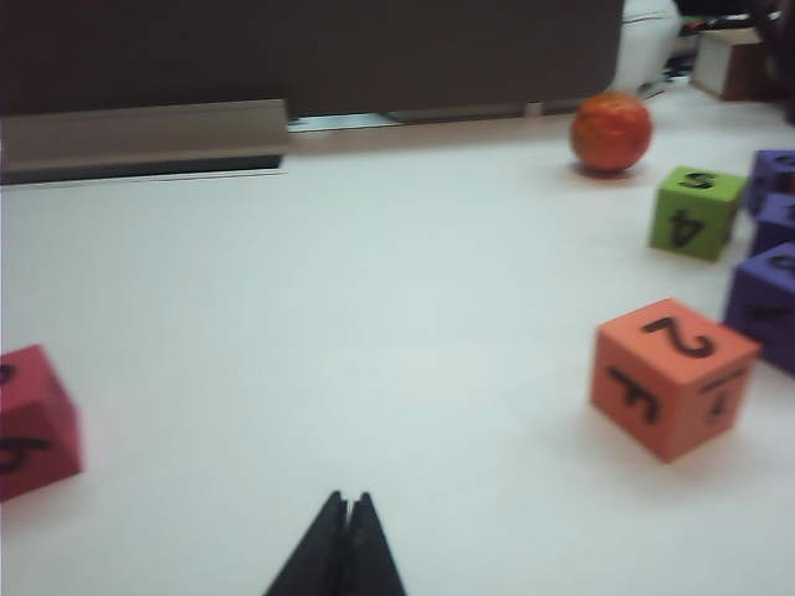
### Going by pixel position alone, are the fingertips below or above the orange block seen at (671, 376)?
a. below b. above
a.

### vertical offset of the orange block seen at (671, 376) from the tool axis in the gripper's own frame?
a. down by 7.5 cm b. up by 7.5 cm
a.

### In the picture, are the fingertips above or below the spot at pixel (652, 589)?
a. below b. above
b.

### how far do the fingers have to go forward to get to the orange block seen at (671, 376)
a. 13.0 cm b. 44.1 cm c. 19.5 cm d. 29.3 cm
a.

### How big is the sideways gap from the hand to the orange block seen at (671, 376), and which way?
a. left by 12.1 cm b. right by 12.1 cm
b.

